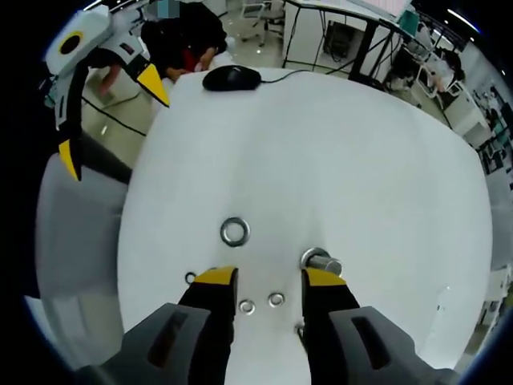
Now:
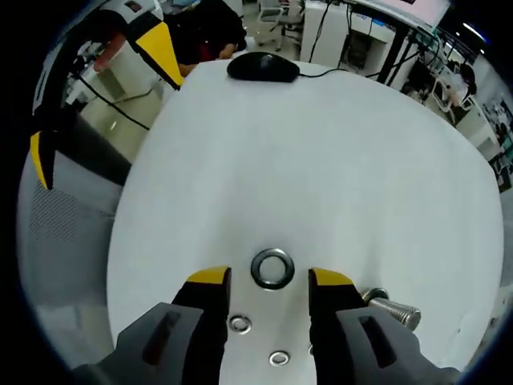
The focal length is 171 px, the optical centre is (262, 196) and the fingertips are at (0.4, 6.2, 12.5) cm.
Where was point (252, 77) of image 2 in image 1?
[223, 88]
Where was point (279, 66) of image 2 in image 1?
[245, 76]
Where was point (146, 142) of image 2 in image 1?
[144, 150]
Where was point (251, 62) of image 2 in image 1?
[221, 76]
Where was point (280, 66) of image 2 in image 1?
[246, 76]
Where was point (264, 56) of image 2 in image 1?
[231, 70]
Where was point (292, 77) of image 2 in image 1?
[255, 85]
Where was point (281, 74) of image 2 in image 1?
[247, 82]
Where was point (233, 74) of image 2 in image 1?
[208, 87]
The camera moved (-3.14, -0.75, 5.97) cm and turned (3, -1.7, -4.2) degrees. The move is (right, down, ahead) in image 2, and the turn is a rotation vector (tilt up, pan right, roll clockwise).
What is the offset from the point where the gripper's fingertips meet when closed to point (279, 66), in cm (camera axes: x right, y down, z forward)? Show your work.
In image 1: (245, 76)
Lens distortion: too large to triangulate
Depth ≈ 18.6 cm
Right of the camera ≈ 2.4 cm
Down from the camera ≈ -18.0 cm
From the fingertips = (right, down, depth) - fingertips = (2.4, -18.0, 18.6) - (0.4, 6.2, 12.5) = (2.0, -24.2, 6.1) cm
If I closed now, would that point be between the fingertips? no
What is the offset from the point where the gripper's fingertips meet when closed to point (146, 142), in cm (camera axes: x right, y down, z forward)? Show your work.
In image 1: (144, 150)
Lens distortion: too large to triangulate
Depth ≈ 17.9 cm
Right of the camera ≈ -15.3 cm
Down from the camera ≈ -7.1 cm
From the fingertips = (right, down, depth) - fingertips = (-15.3, -7.1, 17.9) - (0.4, 6.2, 12.5) = (-15.7, -13.3, 5.4) cm
If I closed now, would that point be between the fingertips? no
